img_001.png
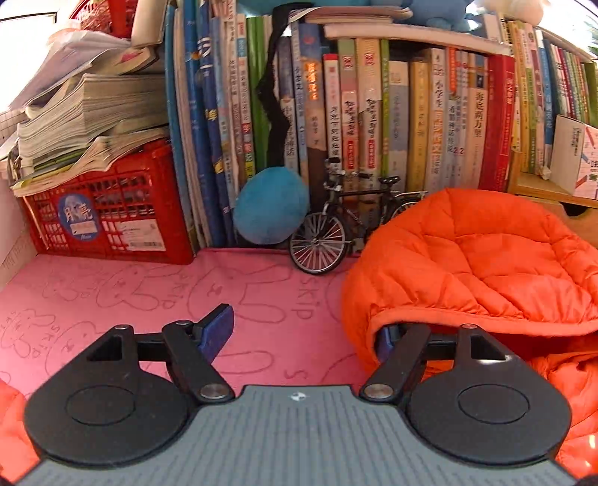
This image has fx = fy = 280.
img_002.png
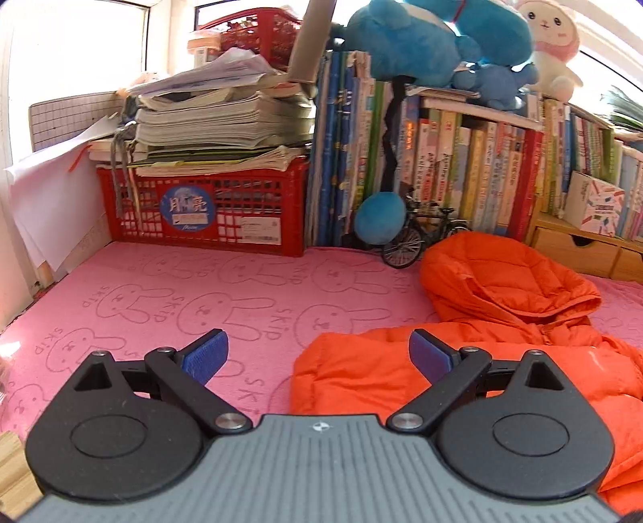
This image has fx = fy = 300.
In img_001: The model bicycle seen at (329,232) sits 26.9 cm from the camera.
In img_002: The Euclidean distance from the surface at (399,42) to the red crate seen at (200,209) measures 36.8 cm.
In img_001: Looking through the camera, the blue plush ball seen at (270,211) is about 24.5 cm away.
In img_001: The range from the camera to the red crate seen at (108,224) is 29.1 cm.
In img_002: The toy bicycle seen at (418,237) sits 39.8 cm from the camera.
